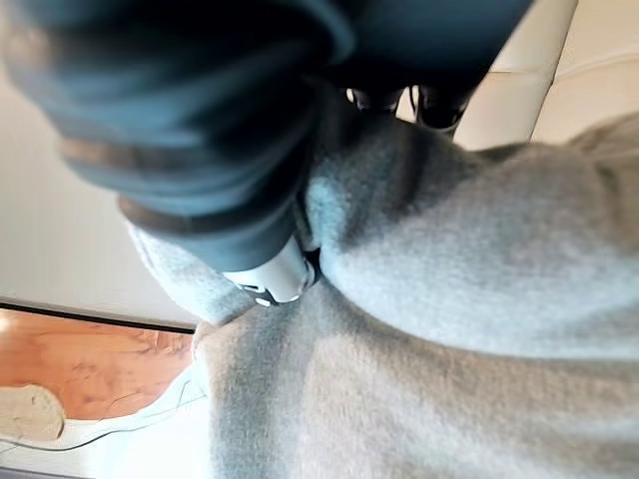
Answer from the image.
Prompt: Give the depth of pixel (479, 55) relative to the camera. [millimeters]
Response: Roughly 76 millimeters.

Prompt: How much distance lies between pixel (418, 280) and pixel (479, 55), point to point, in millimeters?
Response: Straight line: 57 millimeters.

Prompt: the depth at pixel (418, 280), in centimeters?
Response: Maybe 8.6 centimeters.

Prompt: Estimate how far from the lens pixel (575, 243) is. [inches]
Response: Pixel (575, 243) sits about 3.0 inches away.

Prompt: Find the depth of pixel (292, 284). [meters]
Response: Estimated at 0.103 meters.

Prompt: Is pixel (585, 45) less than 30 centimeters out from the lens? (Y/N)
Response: N

